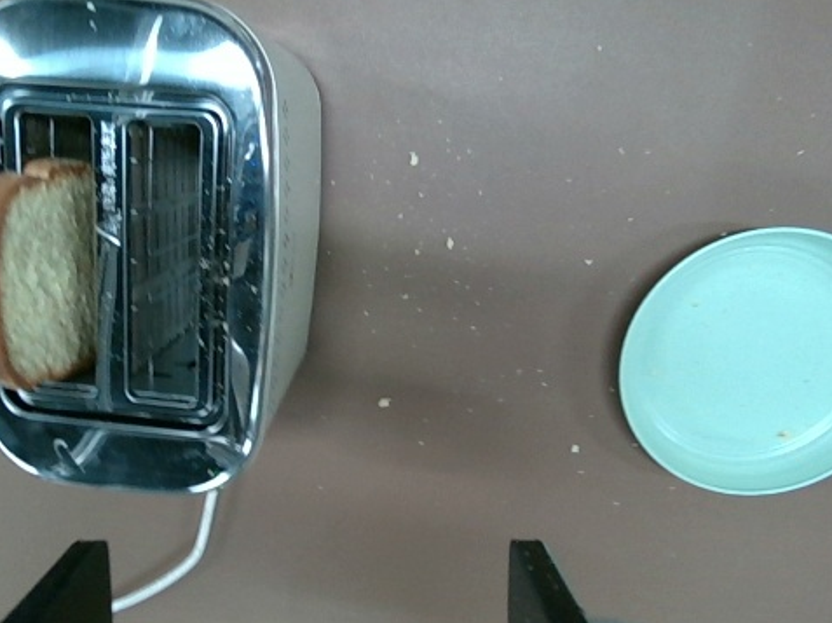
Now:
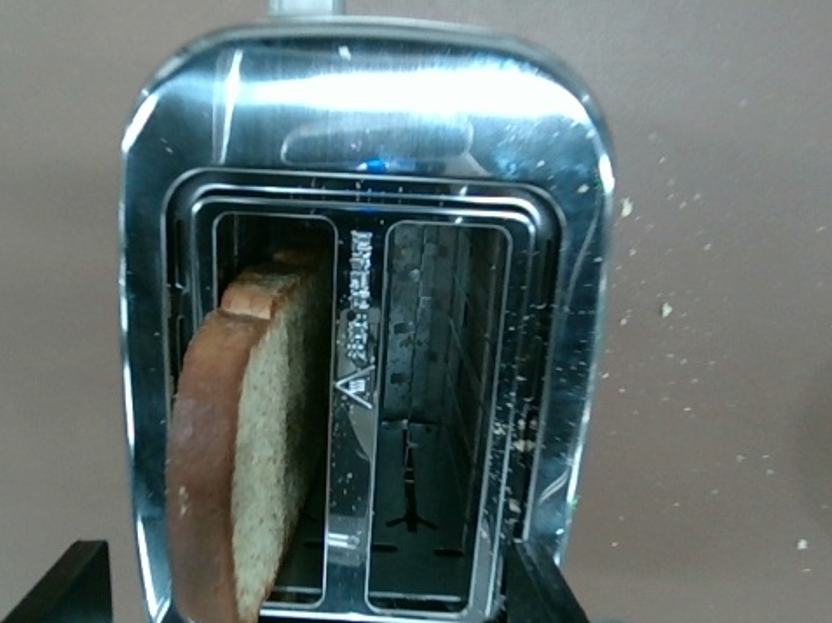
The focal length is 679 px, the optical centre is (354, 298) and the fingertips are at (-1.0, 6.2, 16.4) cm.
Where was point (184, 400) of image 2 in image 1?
out of view
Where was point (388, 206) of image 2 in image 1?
[122, 107]
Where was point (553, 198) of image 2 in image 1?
[224, 102]
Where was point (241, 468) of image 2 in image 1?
[10, 261]
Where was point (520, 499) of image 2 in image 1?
[226, 320]
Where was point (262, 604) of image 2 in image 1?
[44, 380]
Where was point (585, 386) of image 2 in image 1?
[259, 235]
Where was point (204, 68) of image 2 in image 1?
[8, 16]
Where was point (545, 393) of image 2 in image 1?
[231, 240]
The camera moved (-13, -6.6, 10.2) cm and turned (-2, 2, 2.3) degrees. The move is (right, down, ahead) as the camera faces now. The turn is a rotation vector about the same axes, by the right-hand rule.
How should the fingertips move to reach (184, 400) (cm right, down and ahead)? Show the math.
In image 1: out of view, so can't triangulate
Depth: about 17.7 cm
Right of the camera = (x - centre x) * depth / focal length = (184 - 354) * 17.7 / 679 = -4.4 cm
Down from the camera = (y - centre y) * depth / focal length = (400 - 298) * 17.7 / 679 = 2.7 cm
From the fingertips = (right, down, depth) - fingertips = (-4.4, 2.7, 17.7) - (-1.0, 6.2, 16.4) = (-3.4, -3.5, 1.3) cm
Is that point where the fingertips would close? no
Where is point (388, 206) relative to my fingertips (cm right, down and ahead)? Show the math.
In image 1: (122, 107)
Lens distortion: small
Corrected for the turn = (122, 107) rotated by (2, -2, -2.3) degrees = (84, 89)
Disparity in x = 84 - 388 = -304 px
Pixels from centre = 84 - 354 = -270 px
Depth = (focal length * move right - pixels from centre * move ahead) / disparity = (679 * (-13) - (-270) * 10.2) / (-304) = (-8827 - (-2754)) / (-304) = -6073 / (-304) = 20.0 cm
Right of the camera = (x - centre x) * depth / focal length = (388 - 354) * 20.0 / 679 = 1.0 cm
Down from the camera = (y - centre y) * depth / focal length = (206 - 298) * 20.0 / 679 = -2.7 cm
From the fingertips = (right, down, depth) - fingertips = (1.0, -2.7, 20.0) - (-1.0, 6.2, 16.4) = (2.0, -8.9, 3.6) cm
Is that point where the fingertips would close? no
